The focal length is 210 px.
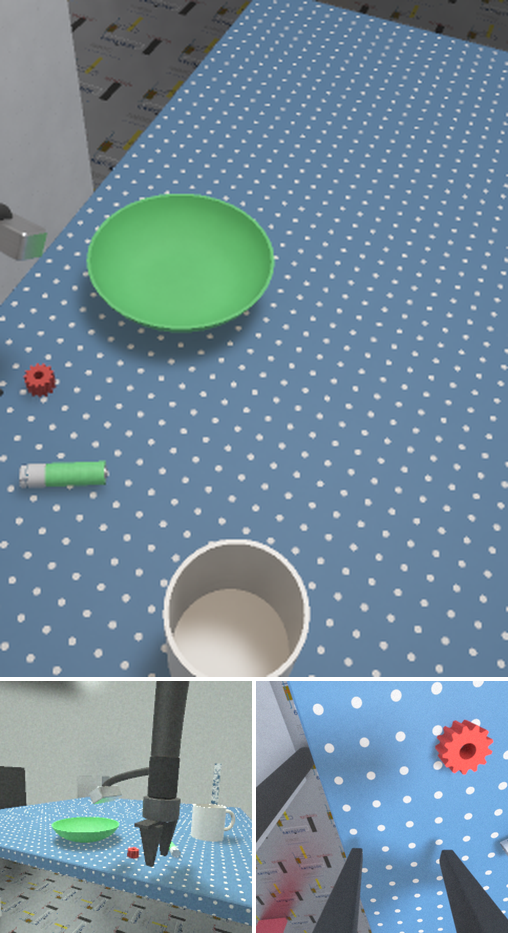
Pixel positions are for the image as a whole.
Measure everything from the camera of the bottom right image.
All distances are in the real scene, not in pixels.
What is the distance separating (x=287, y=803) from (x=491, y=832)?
77.2cm

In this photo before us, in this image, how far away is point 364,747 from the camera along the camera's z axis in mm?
120

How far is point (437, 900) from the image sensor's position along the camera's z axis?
0.642ft

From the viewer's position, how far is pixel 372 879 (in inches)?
7.05

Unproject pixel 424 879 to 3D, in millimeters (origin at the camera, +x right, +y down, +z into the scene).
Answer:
(36, 63, 180)

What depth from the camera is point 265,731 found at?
71.2cm

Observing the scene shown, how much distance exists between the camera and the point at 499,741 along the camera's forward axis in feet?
0.391

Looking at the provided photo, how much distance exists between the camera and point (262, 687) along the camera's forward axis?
0.731m

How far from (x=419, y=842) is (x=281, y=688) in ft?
2.945

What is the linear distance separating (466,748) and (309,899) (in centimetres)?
162.3

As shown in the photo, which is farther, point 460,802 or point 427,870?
point 427,870

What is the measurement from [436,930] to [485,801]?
159 millimetres

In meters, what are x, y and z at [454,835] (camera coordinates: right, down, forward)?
(0.054, 0.021, 0.155)

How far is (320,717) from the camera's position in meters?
0.111

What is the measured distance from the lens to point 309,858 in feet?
4.147

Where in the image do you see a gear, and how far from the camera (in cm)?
[467,751], 11.4 cm
